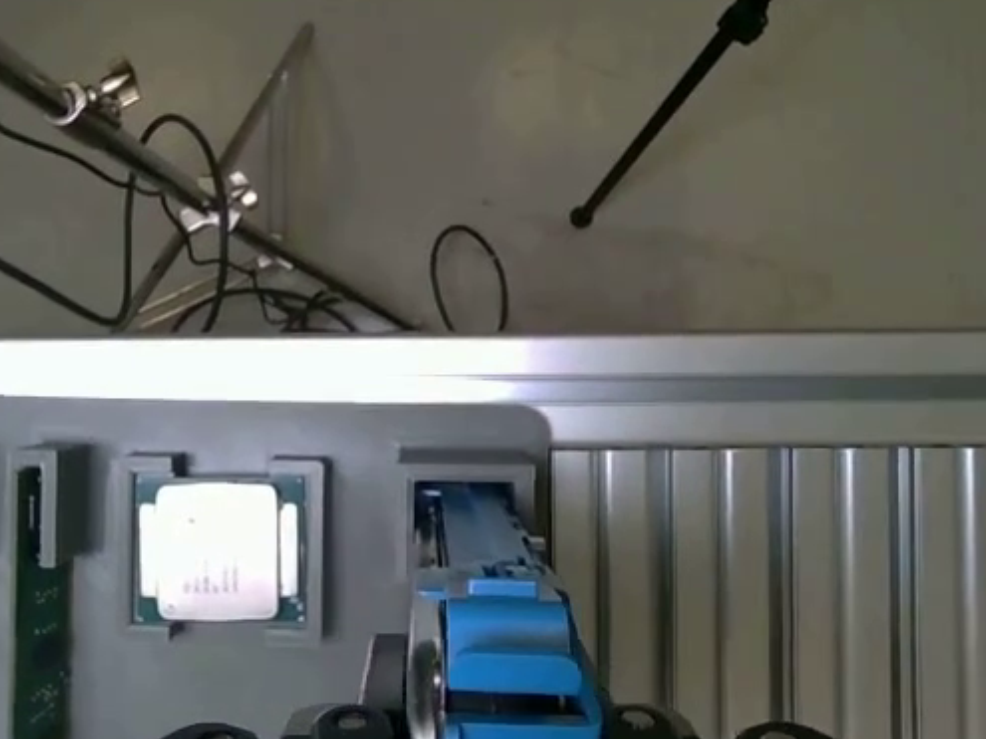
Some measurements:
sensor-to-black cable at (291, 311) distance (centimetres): 103.3
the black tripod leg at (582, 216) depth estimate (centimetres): 106.0
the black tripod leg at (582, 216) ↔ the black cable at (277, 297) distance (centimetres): 42.3
